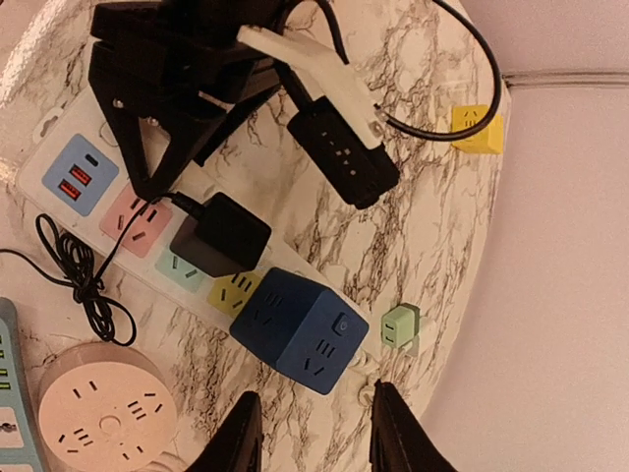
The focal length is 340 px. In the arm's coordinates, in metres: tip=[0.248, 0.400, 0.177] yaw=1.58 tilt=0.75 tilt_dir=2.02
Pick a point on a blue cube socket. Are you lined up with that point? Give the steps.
Blue cube socket: pixel (298, 326)
Going straight down, the gripper lands at: (167, 292)
Error right in the picture ≈ 0.056 m
Error up in the picture ≈ -0.016 m
Picture right, in the arm's axes = (cos(yaw), sin(yaw)) = (cos(1.58), sin(1.58)) = (-0.009, 1.000)
Picture up, in the arm's axes = (-sin(yaw), cos(yaw)) = (-1.000, -0.009)
Move = error right · picture right + error up · picture up = 0.056 · (-0.009, 1.000) + (-0.016) · (-1.000, -0.009) = (0.015, 0.056) m
Target = tip + move = (0.248, 0.400) + (0.015, 0.056) = (0.263, 0.456) m
Distance to move = √(0.015² + 0.056²) = 0.058 m
Lined up (within 0.02 m)? 0.058 ≥ 0.02, so no
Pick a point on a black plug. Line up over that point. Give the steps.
Black plug: pixel (361, 172)
Going straight down, the gripper lands at: (167, 292)
Error right in the picture ≈ 0.056 m
Error up in the picture ≈ 0.069 m
Picture right, in the arm's axes = (cos(yaw), sin(yaw)) = (cos(1.58), sin(1.58)) = (-0.009, 1.000)
Picture up, in the arm's axes = (-sin(yaw), cos(yaw)) = (-1.000, -0.009)
Move = error right · picture right + error up · picture up = 0.056 · (-0.009, 1.000) + 0.069 · (-1.000, -0.009) = (-0.070, 0.055) m
Target = tip + move = (0.248, 0.400) + (-0.070, 0.055) = (0.178, 0.455) m
Distance to move = √((-0.070)² + 0.055²) = 0.089 m
Lined up to begin with (within 0.02 m)? 0.089 ≥ 0.02, so no
